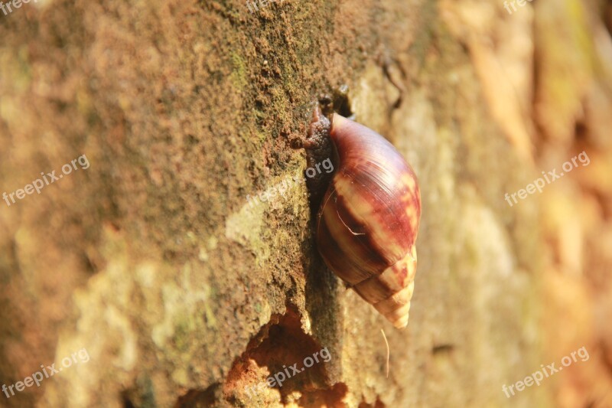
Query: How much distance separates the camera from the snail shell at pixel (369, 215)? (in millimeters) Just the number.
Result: 251
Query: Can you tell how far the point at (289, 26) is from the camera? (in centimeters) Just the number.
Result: 26.9
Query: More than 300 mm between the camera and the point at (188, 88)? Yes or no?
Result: no
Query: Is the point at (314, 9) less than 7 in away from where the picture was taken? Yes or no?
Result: no
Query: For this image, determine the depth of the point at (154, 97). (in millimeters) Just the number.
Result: 233
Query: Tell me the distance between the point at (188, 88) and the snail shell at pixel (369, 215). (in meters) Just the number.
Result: 0.061
